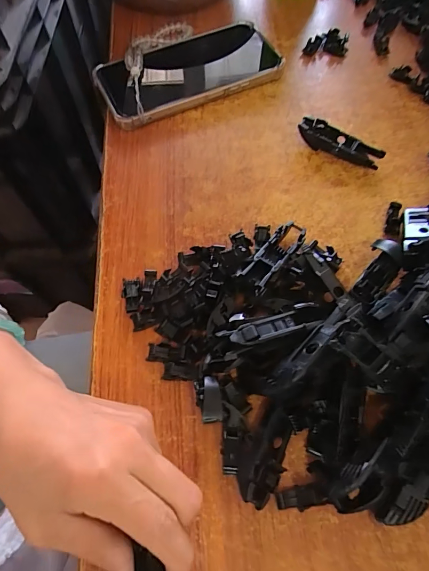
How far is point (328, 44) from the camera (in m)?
0.372
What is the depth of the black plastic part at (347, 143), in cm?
31.3
